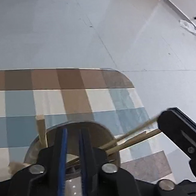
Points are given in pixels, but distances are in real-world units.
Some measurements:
spatial distance the point at (25, 100) to the point at (96, 136) - 0.23 m.
spatial distance the point at (176, 22) to the point at (167, 97) - 1.62 m.
spatial distance the point at (109, 76) to the point at (22, 175) - 0.45 m.
the point at (109, 76) camera range - 0.50 m.
the point at (176, 22) depth (from camera) - 2.23 m.
farther of the point at (25, 100) and the point at (96, 136) - The point at (25, 100).
